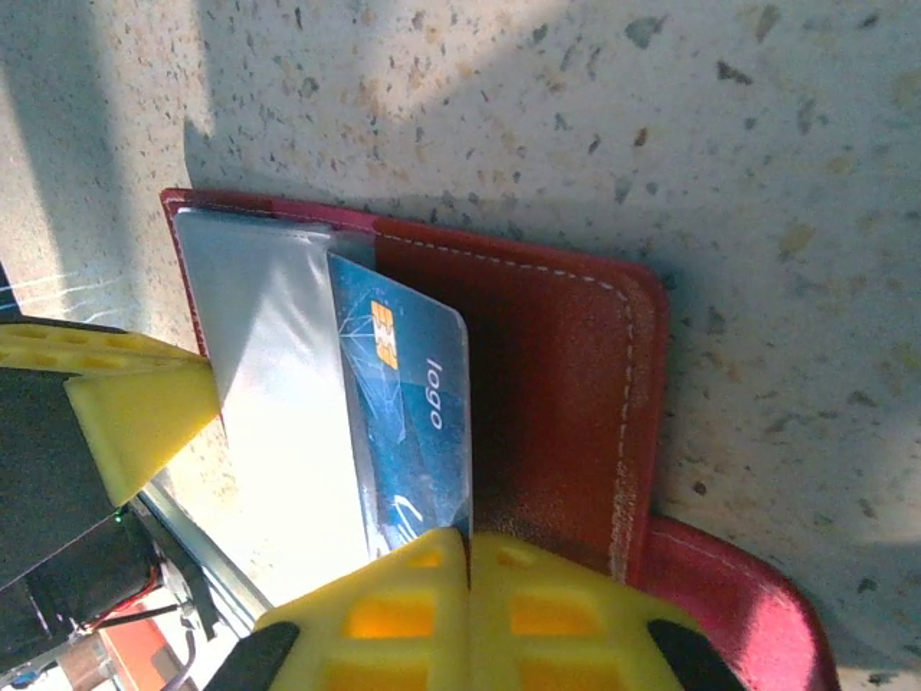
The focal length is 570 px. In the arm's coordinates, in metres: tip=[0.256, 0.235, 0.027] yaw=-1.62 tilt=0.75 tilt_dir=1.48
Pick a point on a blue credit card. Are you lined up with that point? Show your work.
Blue credit card: pixel (418, 411)
Spot straight below the gripper: (515, 523)
Error right in the image ≈ -0.016 m
Error up in the image ≈ 0.020 m
Image right, in the arm's axes = (cos(yaw), sin(yaw)) = (cos(-1.62), sin(-1.62)) = (-0.049, -0.999)
Image up, in the arm's axes = (-sin(yaw), cos(yaw)) = (0.999, -0.049)
Move = error right × image right + error up × image up = -0.016 × (-0.049, -0.999) + 0.020 × (0.999, -0.049) = (0.021, 0.015) m
Goal = tip + move = (0.256, 0.235) + (0.021, 0.015) = (0.277, 0.250) m
Distance to move = √(0.021² + 0.015²) = 0.026 m
Lined up (within 0.02 m)? 0.026 ≥ 0.02, so no
